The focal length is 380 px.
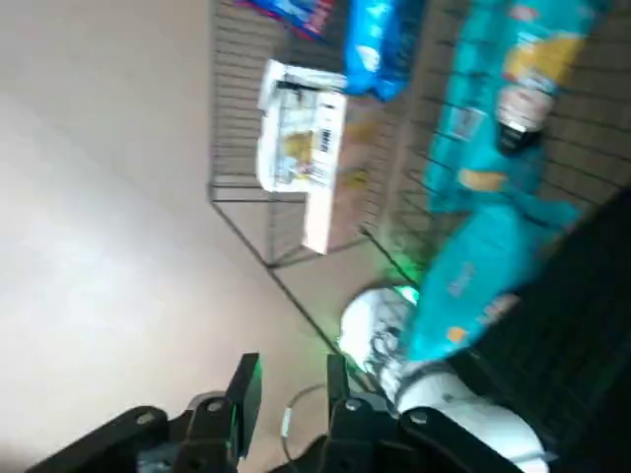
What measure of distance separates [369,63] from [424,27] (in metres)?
0.26

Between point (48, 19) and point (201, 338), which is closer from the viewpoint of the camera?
point (48, 19)

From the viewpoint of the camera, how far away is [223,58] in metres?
0.46

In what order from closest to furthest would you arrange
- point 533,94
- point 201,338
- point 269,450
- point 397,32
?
point 533,94, point 397,32, point 201,338, point 269,450

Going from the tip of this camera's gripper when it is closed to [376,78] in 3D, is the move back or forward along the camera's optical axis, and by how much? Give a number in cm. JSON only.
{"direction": "forward", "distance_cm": 17.0}

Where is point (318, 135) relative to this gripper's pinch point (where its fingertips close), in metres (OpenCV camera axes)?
(0.010, -0.149, 0.194)

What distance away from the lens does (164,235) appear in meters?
0.55

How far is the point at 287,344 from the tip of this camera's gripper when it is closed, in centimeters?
57.8

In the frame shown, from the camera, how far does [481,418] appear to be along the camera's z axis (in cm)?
41.2

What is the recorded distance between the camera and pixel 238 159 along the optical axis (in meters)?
0.53

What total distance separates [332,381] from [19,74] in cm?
49.7

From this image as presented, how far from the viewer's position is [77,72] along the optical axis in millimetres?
429

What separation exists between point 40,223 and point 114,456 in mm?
514

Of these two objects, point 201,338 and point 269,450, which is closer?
point 201,338

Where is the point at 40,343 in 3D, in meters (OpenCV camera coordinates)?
(-0.416, 0.159, 0.571)

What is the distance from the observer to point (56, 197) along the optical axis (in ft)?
1.59

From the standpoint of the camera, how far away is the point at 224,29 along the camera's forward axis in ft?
1.48

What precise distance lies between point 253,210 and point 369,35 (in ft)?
1.04

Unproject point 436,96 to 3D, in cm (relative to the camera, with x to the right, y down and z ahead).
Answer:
(17.7, -21.1, 56.3)

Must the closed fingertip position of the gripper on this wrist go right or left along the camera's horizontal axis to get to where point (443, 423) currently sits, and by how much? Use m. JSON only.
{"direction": "right", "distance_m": 0.042}

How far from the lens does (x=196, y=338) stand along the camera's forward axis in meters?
0.65

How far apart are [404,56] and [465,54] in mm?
196

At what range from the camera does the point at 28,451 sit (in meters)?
0.66

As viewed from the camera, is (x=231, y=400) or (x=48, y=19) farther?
(x=48, y=19)

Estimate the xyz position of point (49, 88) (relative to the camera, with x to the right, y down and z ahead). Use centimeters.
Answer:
(-30.3, -17.0, 42.9)

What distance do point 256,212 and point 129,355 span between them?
323 mm

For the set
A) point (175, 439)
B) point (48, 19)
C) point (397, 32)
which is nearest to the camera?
point (175, 439)
